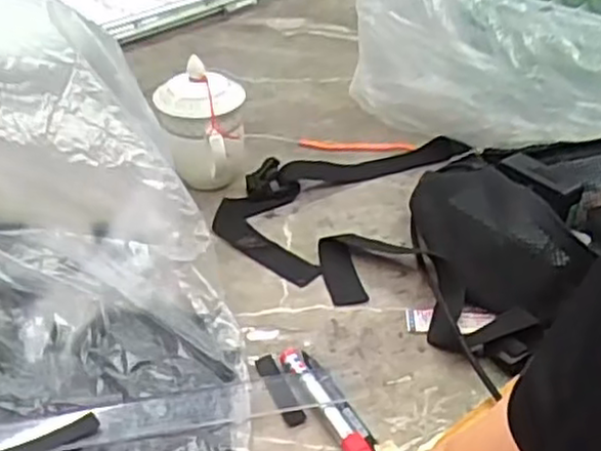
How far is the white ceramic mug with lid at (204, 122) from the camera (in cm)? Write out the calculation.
Opposite edges: (195, 54), (195, 190)
Actual span ≈ 13.5 cm
Span in pixels = 190 - 54 = 136 px
Focal length ≈ 740 px
Depth = focal length · actual span / span in pixels = 740 · 13.5 / 136 = 73.5 cm
